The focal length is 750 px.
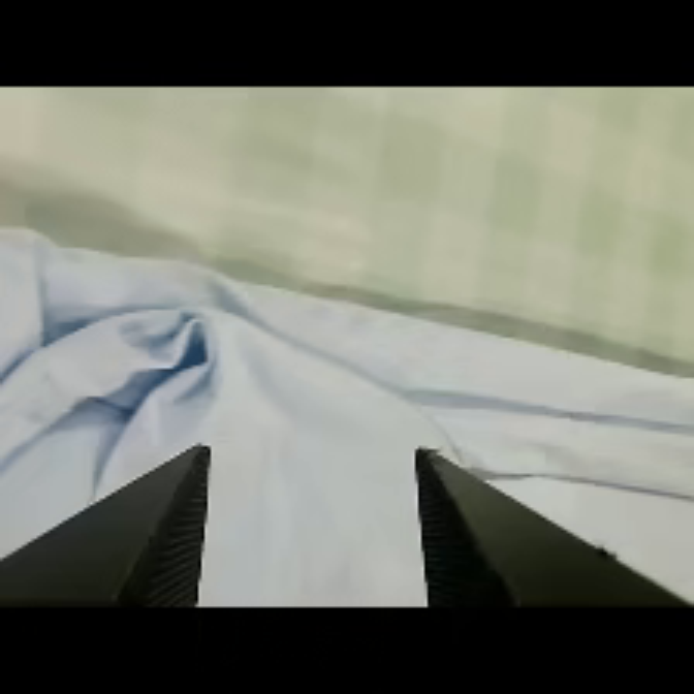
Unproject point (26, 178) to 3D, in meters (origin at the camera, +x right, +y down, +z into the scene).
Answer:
(-0.108, -0.066, 0.270)

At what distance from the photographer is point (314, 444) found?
34.8 cm

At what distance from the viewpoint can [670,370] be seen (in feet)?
1.66

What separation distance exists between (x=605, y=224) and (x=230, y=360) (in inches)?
10.52

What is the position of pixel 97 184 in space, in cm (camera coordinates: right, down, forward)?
(-8.6, -6.7, 28.5)

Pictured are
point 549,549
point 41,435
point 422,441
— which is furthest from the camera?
point 422,441

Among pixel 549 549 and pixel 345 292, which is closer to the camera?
pixel 549 549

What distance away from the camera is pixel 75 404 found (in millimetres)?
286

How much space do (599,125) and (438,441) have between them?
0.22 meters

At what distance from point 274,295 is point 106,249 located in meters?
0.08

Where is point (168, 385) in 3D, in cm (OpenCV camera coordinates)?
(-6.4, 1.1, 30.7)

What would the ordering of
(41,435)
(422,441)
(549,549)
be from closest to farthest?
1. (549,549)
2. (41,435)
3. (422,441)

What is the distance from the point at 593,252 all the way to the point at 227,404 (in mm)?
258

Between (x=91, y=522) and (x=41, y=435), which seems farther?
(x=41, y=435)

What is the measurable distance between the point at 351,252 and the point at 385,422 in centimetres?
8.6

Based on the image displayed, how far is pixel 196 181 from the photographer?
307 mm

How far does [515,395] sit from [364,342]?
0.370 feet

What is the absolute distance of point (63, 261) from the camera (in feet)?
0.92

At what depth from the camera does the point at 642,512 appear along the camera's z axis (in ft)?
1.63

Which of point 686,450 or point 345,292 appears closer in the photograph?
point 345,292

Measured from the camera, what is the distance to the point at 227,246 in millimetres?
317

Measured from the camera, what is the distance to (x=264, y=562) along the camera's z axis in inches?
13.25

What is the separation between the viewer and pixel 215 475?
1.052 feet
